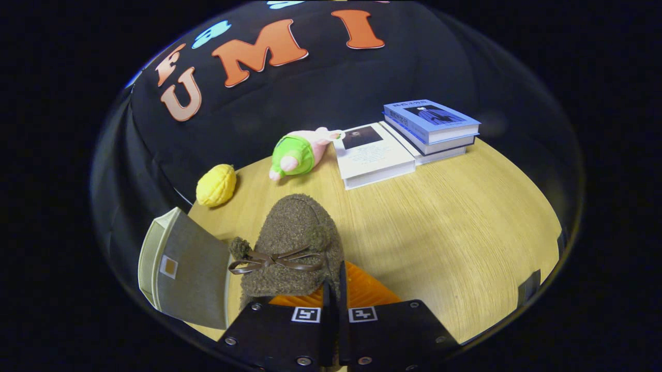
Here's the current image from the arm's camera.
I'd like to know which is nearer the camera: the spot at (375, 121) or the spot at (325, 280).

The spot at (325, 280).

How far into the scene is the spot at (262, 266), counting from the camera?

Roughly 0.11 m.

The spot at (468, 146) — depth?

Roughly 0.34 m.

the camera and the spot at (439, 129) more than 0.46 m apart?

Nope.

